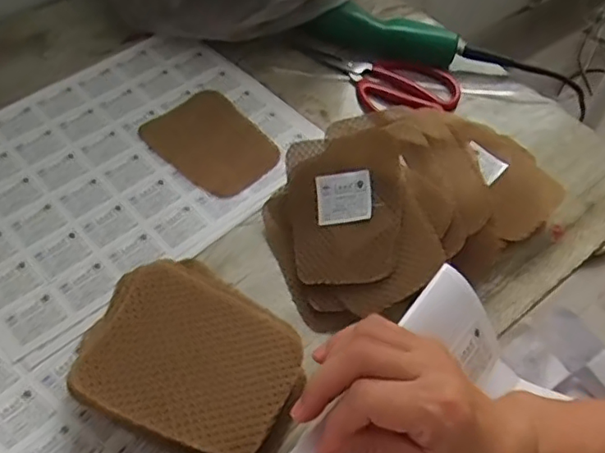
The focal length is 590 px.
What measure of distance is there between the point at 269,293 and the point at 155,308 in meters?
0.121

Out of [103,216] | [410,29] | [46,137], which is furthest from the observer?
[410,29]

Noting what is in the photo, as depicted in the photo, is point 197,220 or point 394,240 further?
point 197,220

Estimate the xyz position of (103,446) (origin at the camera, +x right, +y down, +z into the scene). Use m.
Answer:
(-0.136, 0.150, 0.401)

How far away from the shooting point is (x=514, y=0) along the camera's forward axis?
158.8cm

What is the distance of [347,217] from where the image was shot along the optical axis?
47.4 cm

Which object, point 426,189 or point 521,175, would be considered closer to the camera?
point 426,189

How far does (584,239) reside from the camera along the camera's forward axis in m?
0.532

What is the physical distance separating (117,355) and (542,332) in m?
0.868

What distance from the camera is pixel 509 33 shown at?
5.698 ft

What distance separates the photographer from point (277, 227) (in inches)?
19.79

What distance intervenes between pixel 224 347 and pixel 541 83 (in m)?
1.467

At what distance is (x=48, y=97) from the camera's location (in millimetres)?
611

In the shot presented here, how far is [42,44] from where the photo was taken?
66.0cm

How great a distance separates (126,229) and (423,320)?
0.875 feet

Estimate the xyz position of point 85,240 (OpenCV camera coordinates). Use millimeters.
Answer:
(-185, 12, 501)

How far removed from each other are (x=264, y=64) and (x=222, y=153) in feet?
0.456

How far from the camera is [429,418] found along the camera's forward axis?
291mm

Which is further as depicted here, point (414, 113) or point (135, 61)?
point (135, 61)

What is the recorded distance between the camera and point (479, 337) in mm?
401

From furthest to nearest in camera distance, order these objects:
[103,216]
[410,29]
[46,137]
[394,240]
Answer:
[410,29] > [46,137] > [103,216] > [394,240]

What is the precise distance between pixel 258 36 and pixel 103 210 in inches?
10.64

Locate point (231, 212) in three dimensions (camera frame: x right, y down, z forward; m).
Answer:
(-0.064, -0.012, 0.526)
